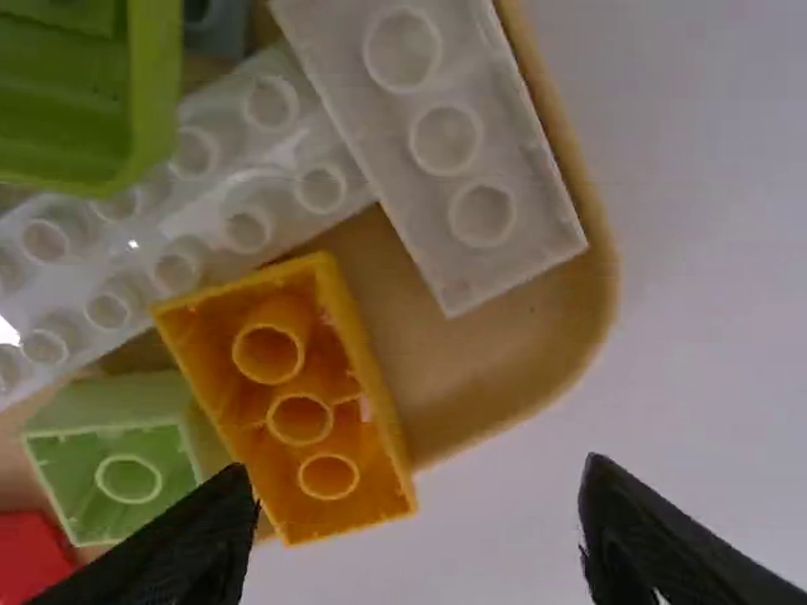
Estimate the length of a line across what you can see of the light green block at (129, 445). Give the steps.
Real size: about 3.5 cm
Endpoints: (44, 487), (197, 413)
Apparent size = sqrt((197 - 44)^2 + (487 - 413)^2) = 170 px
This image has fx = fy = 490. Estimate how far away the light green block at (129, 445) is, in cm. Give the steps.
Distance = focal length * real size / apparent size = 490 * 3.5 / 170 = 10.1 cm
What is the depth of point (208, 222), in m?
0.092
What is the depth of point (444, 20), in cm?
8.1
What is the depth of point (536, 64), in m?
0.086
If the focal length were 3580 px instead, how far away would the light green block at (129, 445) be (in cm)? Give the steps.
Distance = focal length * real size / apparent size = 3580 * 3.5 / 170 = 73.7 cm
